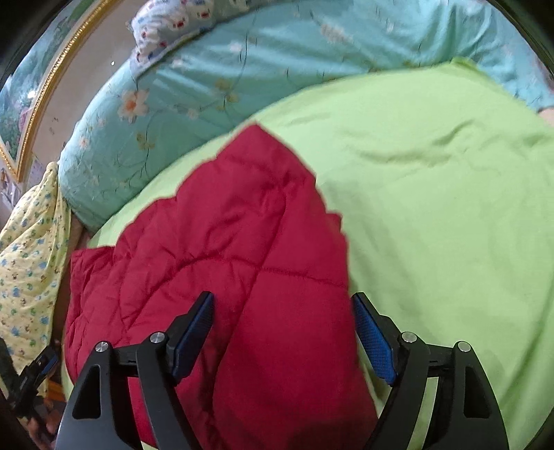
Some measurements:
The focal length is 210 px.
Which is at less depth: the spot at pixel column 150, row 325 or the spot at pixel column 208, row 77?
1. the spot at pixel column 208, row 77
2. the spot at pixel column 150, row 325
2.
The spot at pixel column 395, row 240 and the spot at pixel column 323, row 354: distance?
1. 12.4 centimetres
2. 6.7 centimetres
1.
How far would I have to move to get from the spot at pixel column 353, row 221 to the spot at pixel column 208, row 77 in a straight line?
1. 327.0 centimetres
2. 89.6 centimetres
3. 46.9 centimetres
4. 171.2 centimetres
3.
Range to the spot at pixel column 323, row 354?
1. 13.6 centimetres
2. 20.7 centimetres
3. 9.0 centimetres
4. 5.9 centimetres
3.
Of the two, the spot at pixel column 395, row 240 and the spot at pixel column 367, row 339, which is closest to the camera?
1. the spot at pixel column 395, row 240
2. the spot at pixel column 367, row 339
2.
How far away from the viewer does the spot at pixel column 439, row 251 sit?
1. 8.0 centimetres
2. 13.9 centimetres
2.
